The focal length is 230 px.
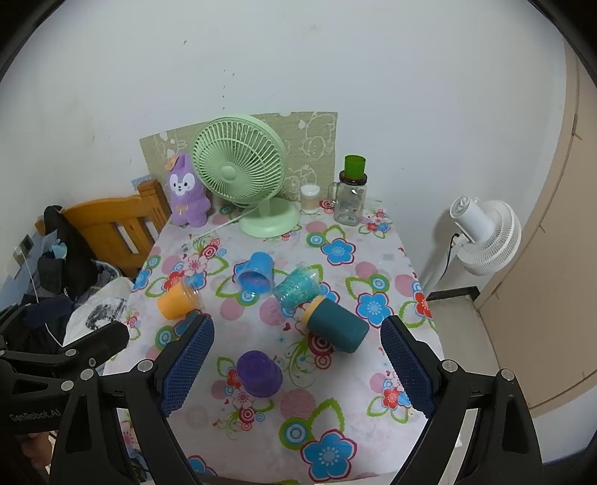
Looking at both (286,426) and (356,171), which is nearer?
(286,426)

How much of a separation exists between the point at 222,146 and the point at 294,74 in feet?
0.96

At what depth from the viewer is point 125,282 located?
2.258 ft

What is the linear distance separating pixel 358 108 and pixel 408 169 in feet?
0.85

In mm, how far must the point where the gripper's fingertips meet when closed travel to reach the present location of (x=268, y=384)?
223

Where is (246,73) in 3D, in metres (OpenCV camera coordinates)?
(-0.129, -0.463, 0.439)

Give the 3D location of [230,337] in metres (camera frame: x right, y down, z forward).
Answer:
(-0.127, 0.157, 0.409)

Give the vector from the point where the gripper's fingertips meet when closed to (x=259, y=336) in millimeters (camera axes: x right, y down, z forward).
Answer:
(-70, 116, 280)

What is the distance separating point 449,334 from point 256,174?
133.9cm

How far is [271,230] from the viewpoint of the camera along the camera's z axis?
0.60m

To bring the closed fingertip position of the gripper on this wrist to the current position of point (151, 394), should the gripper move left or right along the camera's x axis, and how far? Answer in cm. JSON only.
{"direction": "left", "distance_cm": 5.3}

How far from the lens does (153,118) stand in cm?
48.7

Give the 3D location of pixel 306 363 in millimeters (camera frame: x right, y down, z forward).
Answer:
(16, 189, 369)

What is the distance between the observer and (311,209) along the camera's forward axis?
0.66 metres

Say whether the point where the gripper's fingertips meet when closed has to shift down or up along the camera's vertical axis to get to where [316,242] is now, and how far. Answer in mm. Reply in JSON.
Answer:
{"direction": "up", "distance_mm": 70}

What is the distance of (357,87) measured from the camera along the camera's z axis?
0.47 metres

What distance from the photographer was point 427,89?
44.6 cm

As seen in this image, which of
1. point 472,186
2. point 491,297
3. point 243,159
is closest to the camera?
point 243,159

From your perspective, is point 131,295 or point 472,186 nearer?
point 131,295

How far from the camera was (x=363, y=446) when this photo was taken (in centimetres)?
25.7

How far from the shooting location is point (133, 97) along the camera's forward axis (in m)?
0.42

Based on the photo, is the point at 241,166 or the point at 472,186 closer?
the point at 241,166

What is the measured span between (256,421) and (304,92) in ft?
2.36

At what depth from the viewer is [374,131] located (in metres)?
0.56

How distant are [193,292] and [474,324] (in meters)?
1.53

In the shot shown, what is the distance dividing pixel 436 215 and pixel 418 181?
188mm

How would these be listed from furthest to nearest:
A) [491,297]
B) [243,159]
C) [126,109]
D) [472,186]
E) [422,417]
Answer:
[491,297], [472,186], [126,109], [243,159], [422,417]
